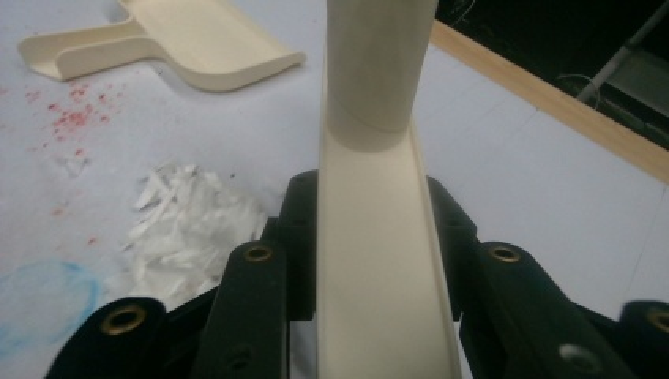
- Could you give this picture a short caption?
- Gripper tidying a messy white tabletop
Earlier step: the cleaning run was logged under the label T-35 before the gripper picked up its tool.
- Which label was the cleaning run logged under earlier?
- The cleaning run was logged under the label T-35.
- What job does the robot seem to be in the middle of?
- Sweeping up scraps from a table
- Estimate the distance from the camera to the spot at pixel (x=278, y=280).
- Roughly 0.065 meters.
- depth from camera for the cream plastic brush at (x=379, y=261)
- Around 0.077 meters.
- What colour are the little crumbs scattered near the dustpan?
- Red or pinkish-red
